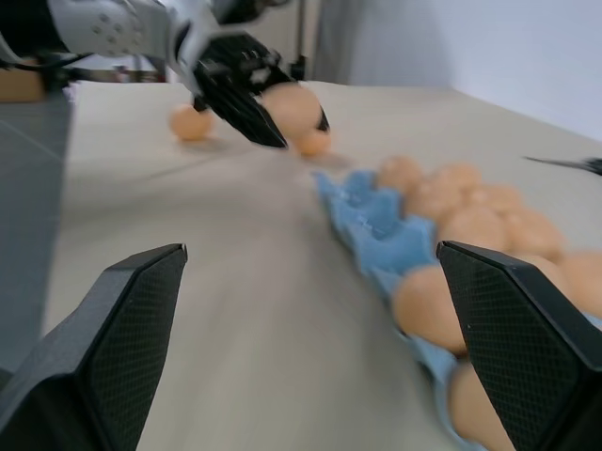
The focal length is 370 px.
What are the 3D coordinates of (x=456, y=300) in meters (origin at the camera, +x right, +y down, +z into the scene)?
(0.041, 0.019, 0.095)

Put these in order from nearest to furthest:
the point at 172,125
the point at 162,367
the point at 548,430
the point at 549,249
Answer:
the point at 548,430, the point at 162,367, the point at 549,249, the point at 172,125

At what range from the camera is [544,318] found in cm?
6.3

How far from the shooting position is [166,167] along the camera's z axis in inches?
14.73

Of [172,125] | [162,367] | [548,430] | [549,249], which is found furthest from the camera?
[172,125]

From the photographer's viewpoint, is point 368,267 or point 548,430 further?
point 368,267

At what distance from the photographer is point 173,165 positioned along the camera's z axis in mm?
379

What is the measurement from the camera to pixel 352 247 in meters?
0.28

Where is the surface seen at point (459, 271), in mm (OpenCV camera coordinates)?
(41, 12, 93)

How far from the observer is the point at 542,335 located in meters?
0.06

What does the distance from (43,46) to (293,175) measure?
239 millimetres

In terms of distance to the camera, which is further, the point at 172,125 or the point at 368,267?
the point at 172,125

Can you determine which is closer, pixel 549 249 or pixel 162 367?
pixel 162 367

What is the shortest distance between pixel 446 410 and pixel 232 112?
0.26 meters

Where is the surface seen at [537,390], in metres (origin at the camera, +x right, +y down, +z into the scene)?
(0.042, 0.029, 0.064)

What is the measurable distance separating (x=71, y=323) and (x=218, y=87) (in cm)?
26.5

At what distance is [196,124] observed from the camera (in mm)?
424

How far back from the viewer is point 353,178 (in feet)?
1.02

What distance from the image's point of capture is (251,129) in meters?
0.30

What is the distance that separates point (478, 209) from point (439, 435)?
0.13m

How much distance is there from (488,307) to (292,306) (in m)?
0.15

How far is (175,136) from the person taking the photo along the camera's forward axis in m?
0.45

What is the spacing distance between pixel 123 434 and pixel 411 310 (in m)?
0.13
